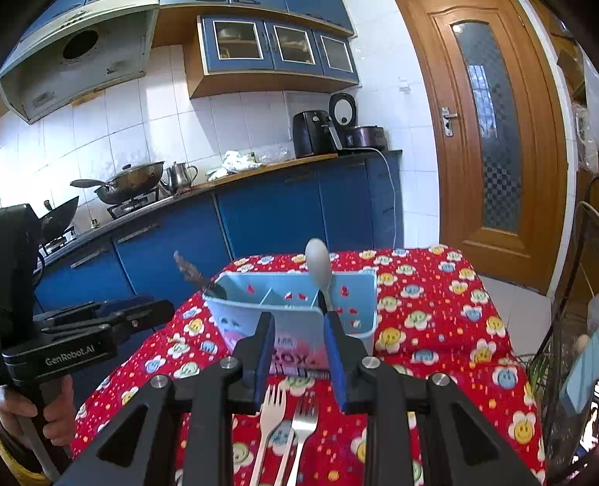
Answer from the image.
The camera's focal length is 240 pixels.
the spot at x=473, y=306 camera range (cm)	28
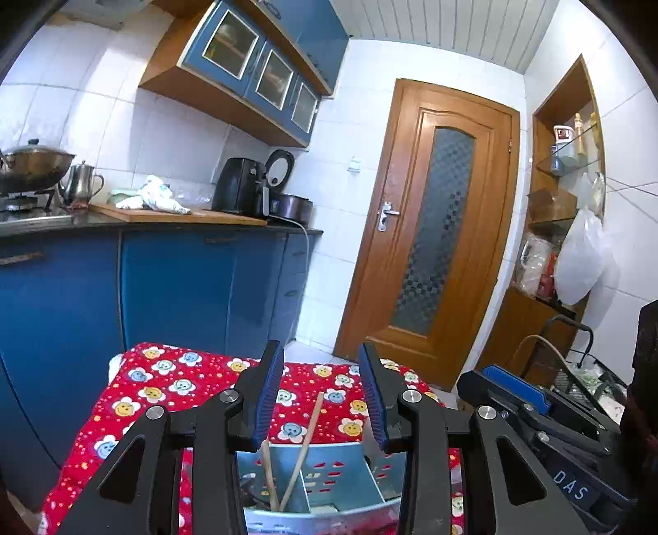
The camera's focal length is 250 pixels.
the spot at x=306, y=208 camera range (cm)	144
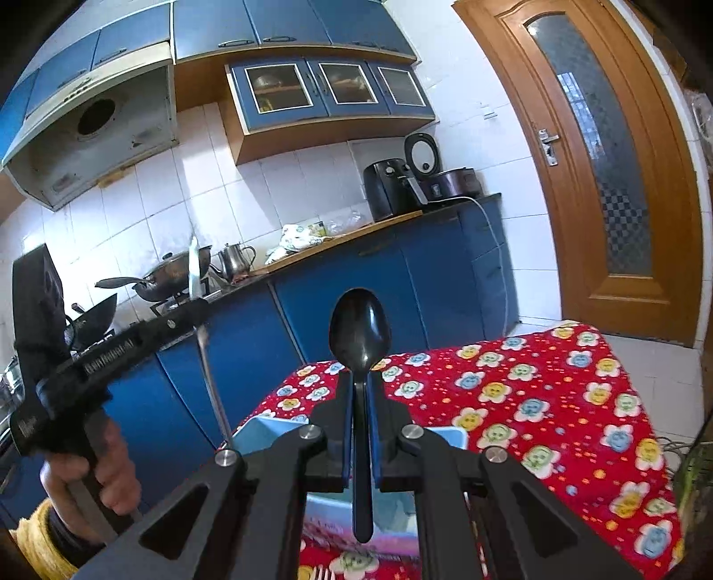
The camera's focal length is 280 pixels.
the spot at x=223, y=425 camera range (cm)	19
